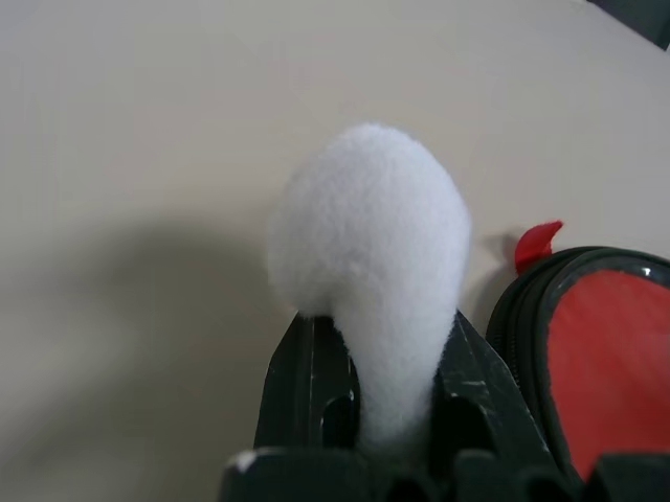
* **the point at (356, 272) depth from viewpoint:** 6.0cm.
* **the white fluffy puff at (366, 246) depth from viewpoint:** 5.9cm.
* **the point at (370, 457) depth value:** 6.2cm.
* **Euclidean the point at (307, 192)–the white fluffy puff at (366, 246):** 1.4cm.
* **lens-to-point at (400, 454) distance:** 6.1cm.
